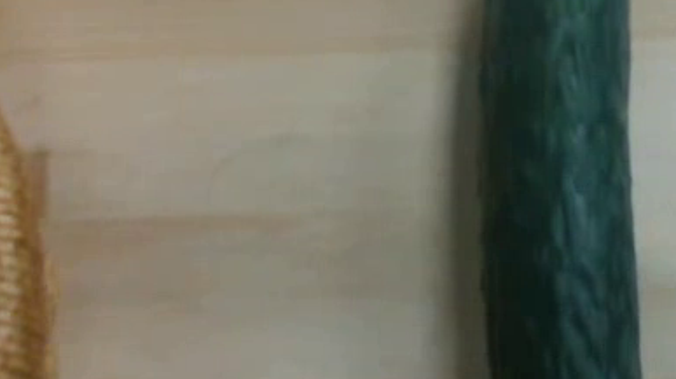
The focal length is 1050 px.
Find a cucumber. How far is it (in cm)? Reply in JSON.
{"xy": [554, 67], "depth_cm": 24.4}
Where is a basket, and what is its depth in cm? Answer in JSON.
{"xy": [0, 378], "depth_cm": 20.1}
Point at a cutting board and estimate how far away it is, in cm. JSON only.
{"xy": [240, 107], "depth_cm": 28.8}
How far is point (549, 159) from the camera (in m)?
0.238
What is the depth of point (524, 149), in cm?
24.1
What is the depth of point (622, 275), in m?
0.235
